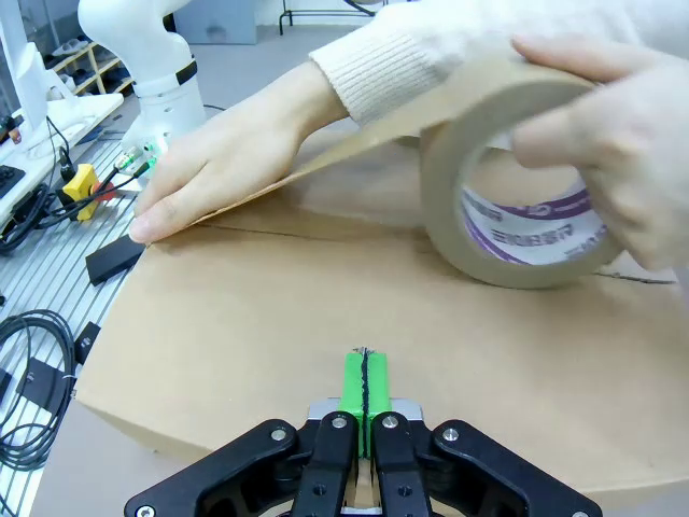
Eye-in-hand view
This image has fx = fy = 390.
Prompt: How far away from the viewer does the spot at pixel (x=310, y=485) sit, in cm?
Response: The spot at pixel (x=310, y=485) sits about 7.6 centimetres away.

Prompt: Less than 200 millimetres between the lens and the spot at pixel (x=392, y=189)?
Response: no

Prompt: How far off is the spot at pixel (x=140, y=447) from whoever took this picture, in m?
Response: Close to 0.238 metres.

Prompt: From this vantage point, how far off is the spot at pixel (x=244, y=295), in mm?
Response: About 195 millimetres.

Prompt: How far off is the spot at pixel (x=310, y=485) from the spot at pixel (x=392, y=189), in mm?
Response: Roughly 205 millimetres.

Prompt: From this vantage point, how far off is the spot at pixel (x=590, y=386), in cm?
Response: Somewhere near 15.3 centimetres.

